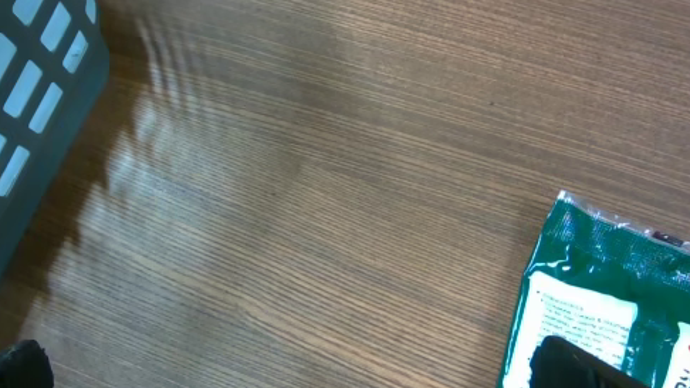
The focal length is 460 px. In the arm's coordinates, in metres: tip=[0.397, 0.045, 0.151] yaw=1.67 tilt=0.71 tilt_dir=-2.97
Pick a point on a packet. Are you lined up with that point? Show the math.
Packet: at (629, 292)
Going straight down, the gripper lands at: (309, 338)
Gap right in the image ≈ 0.164 m
Gap up in the image ≈ 0.024 m
Image right, in the arm's axes = (cos(yaw), sin(yaw)) = (cos(1.67), sin(1.67)) = (-0.099, 0.995)
Image up, in the arm's axes = (-sin(yaw), cos(yaw)) = (-0.995, -0.099)
Move = gap right × image right + gap up × image up = 0.164 × (-0.099, 0.995) + 0.024 × (-0.995, -0.099) = (-0.040, 0.161) m
New position = tip + move = (0.397, 0.045) + (-0.040, 0.161) = (0.357, 0.206) m
Distance to move = √((-0.040)² + 0.161²) = 0.166 m
Lined up (within 0.02 m)? 0.166 ≥ 0.02, so no
